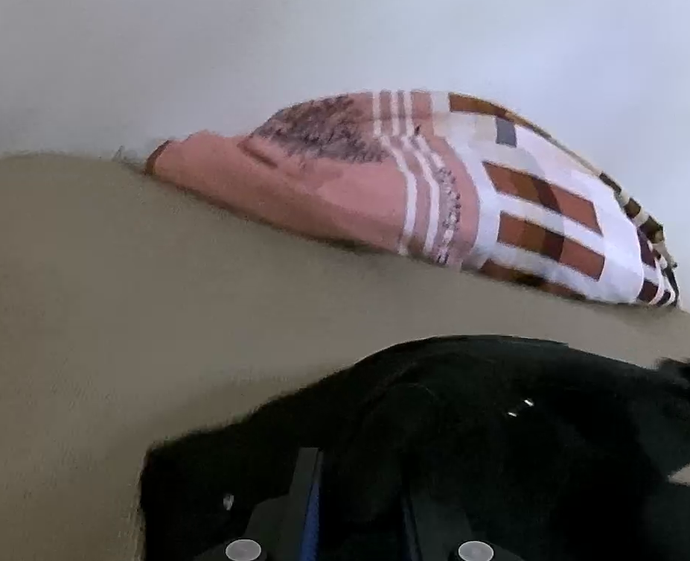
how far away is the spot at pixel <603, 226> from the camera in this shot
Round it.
52 centimeters.
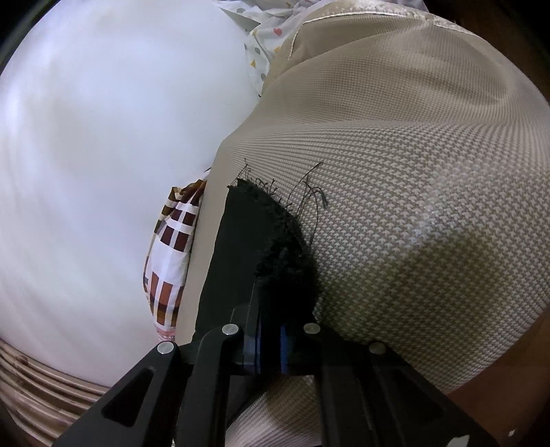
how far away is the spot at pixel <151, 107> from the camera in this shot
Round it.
53 centimeters.
